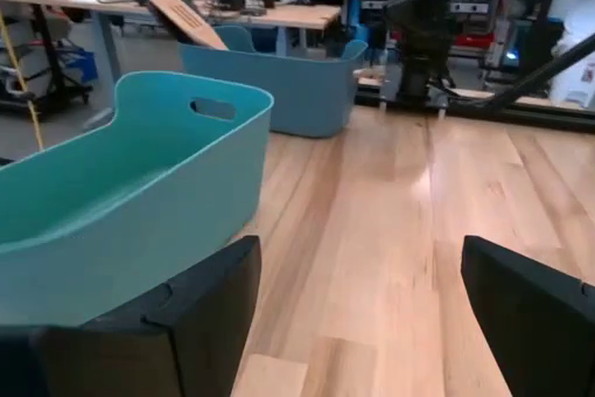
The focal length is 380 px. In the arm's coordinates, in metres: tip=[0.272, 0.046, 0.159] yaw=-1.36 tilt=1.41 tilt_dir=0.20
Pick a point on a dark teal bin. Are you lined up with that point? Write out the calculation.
Dark teal bin: at (84, 223)
Where the gripper would land, going straight down: below the image
Gap right in the image ≈ -0.128 m
Gap up in the image ≈ 0.065 m
Image right, in the arm's axes = (cos(yaw), sin(yaw)) = (cos(-1.36), sin(-1.36)) = (0.209, -0.978)
Image up, in the arm's axes = (-sin(yaw), cos(yaw)) = (0.978, 0.209)
Move = gap right × image right + gap up × image up = -0.128 × (0.209, -0.978) + 0.065 × (0.978, 0.209) = (0.037, 0.139) m
Target = tip + move = (0.272, 0.046) + (0.037, 0.139) = (0.309, 0.185) m
Distance to move = √(0.037² + 0.139²) = 0.144 m
Lined up (within 0.02 m)? 0.144 ≥ 0.02, so no
